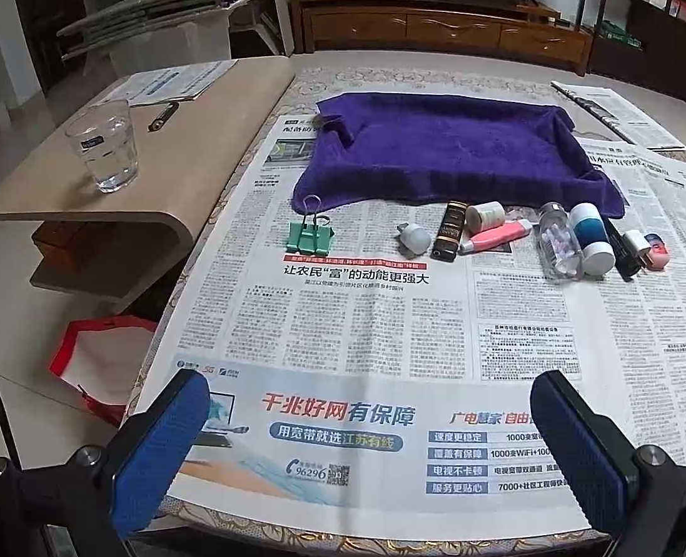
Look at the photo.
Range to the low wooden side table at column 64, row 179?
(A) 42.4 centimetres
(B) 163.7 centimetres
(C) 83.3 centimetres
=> A
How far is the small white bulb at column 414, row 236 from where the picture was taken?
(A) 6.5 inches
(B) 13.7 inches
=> B
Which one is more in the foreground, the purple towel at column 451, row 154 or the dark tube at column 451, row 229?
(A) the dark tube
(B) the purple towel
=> A
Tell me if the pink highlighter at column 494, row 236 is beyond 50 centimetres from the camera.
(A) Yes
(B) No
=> B
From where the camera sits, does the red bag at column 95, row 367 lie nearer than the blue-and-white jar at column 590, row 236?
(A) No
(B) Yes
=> A
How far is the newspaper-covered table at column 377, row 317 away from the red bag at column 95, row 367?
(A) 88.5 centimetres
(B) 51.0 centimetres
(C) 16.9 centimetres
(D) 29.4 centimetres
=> B
